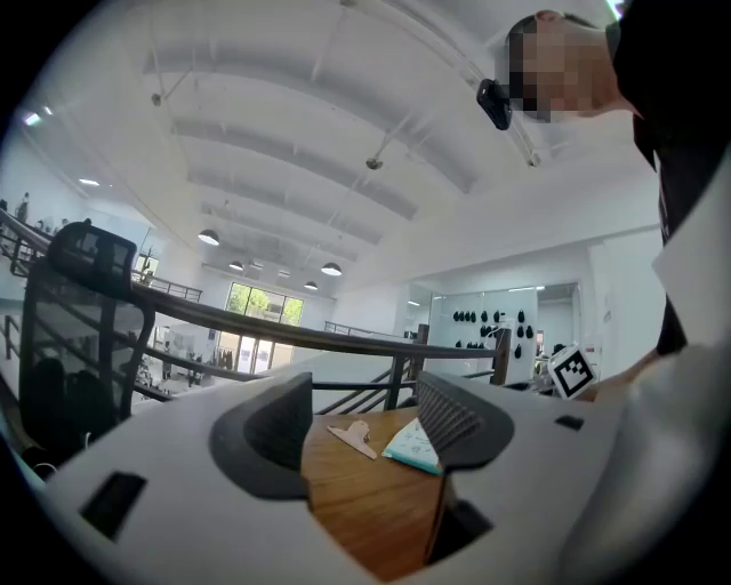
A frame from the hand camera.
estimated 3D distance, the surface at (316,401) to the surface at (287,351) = 5.77 m
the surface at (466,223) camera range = 2.47 m
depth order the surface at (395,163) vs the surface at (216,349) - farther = the surface at (216,349)
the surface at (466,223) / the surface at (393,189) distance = 1.62 m
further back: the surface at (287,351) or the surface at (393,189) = the surface at (287,351)
